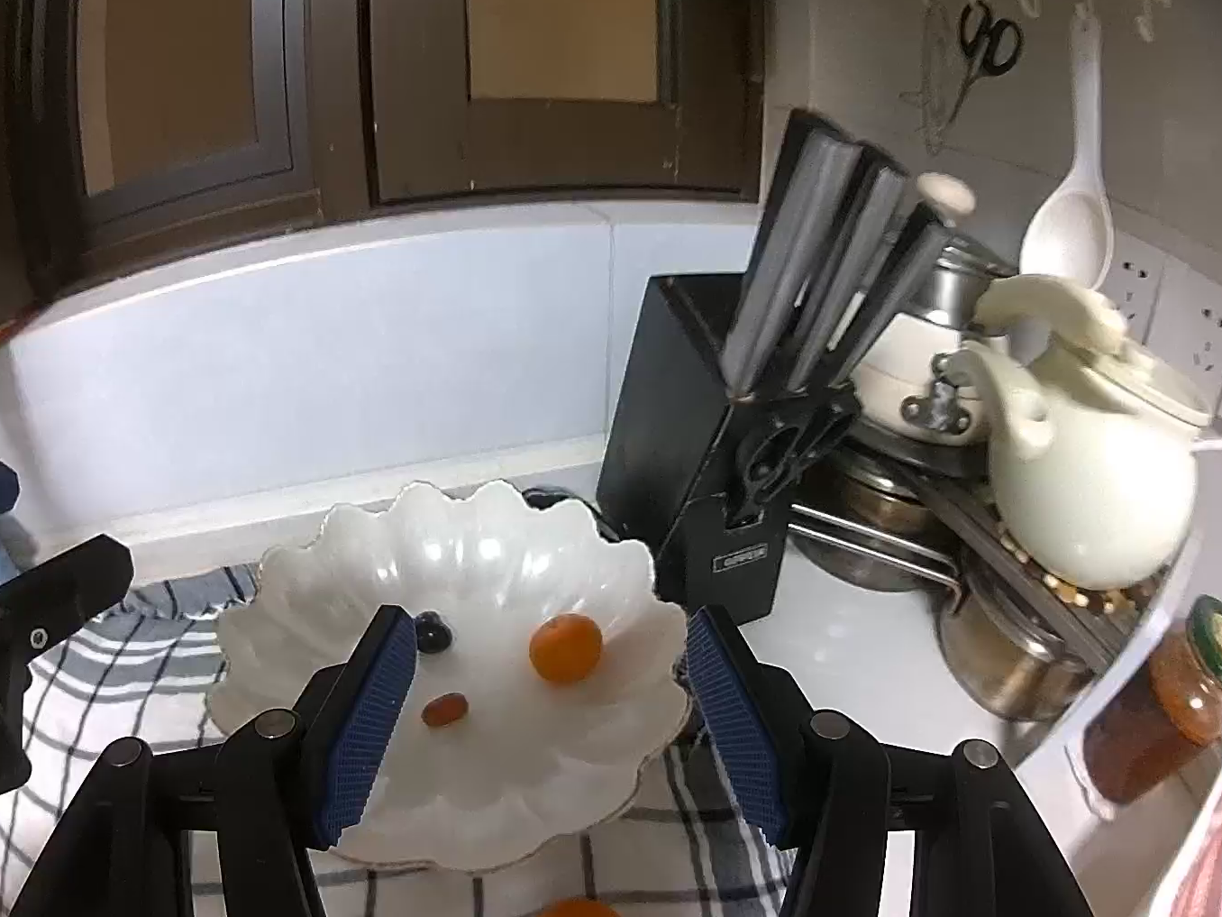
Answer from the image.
Q1. How far do you reckon the bowl @ x=541, y=761 is from the cloth @ x=696, y=884? No need to be exact.
A1. About 12 centimetres.

Q2. The orange fruit @ x=566, y=647: how wide? No need to be exact.
A2. About 5 centimetres.

Q3. what depth is the cloth @ x=696, y=884 at
No need to be exact.
A3. About 23 centimetres.

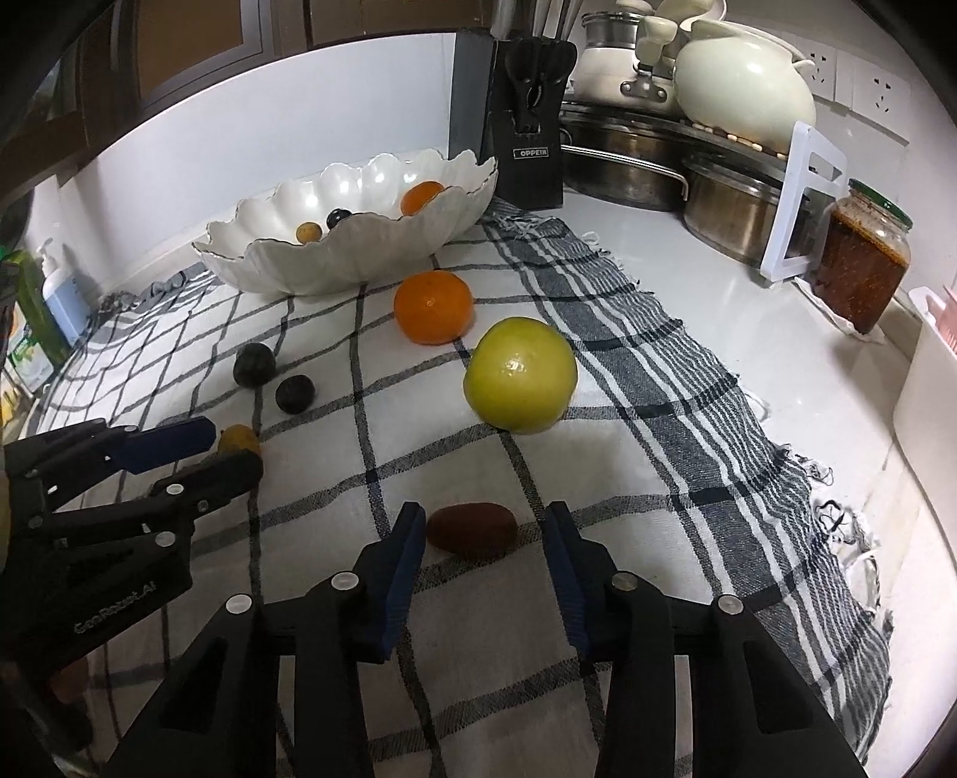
Q4. How far do you reckon the orange fruit @ x=433, y=306 is from the bowl @ x=254, y=249? No need to be exact.
A4. About 12 centimetres.

Q5. what depth is the orange fruit @ x=433, y=306 at
No need to be exact.
A5. About 19 centimetres.

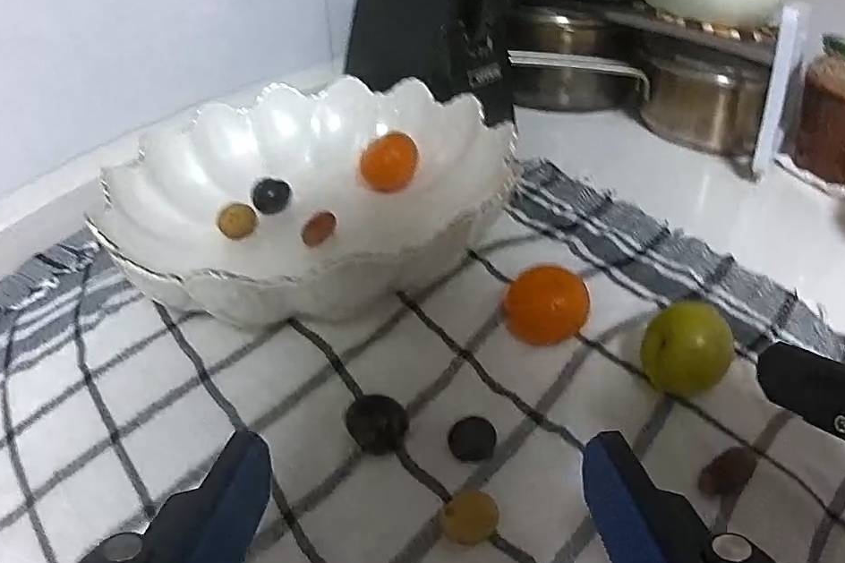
Q6. How far do you reckon the white scalloped bowl @ x=156, y=226 is from the orange fruit @ x=549, y=303? No need to be exact.
A6. About 27 centimetres.

Q7. what depth is the white scalloped bowl at
No need to be exact.
A7. About 36 centimetres.

